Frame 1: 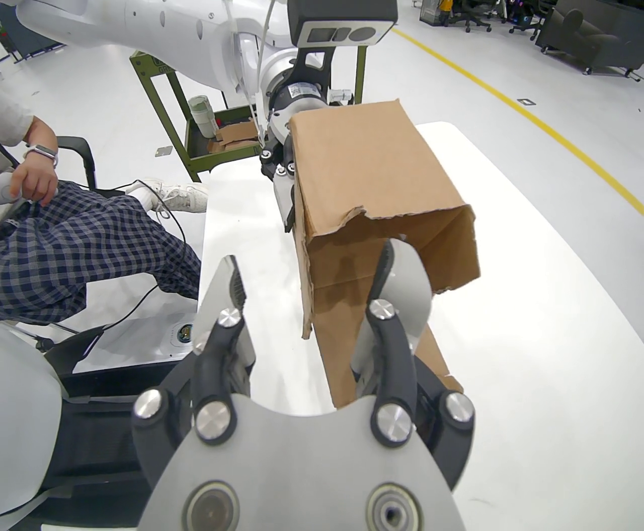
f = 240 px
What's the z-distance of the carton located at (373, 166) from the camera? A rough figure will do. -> 13cm
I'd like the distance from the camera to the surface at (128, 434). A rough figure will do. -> 52cm
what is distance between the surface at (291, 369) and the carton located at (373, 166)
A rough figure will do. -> 28cm
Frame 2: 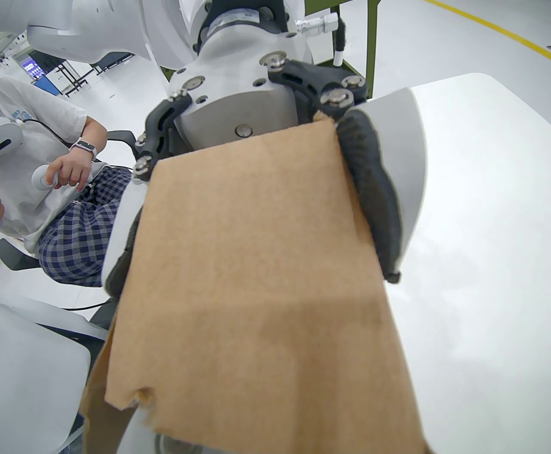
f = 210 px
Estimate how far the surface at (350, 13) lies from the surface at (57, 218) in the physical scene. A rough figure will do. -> 354cm
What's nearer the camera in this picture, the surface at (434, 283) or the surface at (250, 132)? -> the surface at (250, 132)
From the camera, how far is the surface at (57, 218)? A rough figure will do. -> 54cm
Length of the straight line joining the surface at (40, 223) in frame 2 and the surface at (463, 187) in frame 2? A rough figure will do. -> 91cm
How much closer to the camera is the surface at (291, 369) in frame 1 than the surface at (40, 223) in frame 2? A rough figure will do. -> 20cm
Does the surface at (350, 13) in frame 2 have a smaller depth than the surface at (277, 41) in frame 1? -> nope
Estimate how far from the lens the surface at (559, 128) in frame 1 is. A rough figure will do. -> 149cm
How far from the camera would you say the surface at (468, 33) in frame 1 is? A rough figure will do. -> 263cm
